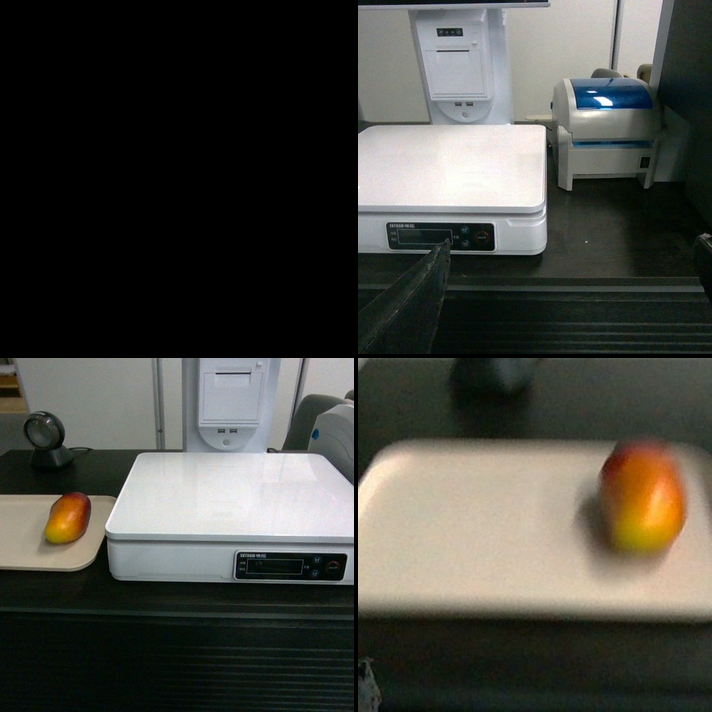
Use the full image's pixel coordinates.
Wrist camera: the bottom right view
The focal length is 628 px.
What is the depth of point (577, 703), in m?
0.363
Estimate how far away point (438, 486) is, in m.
0.551
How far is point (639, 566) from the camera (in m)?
0.449
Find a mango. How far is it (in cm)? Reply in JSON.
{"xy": [640, 498], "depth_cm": 43.8}
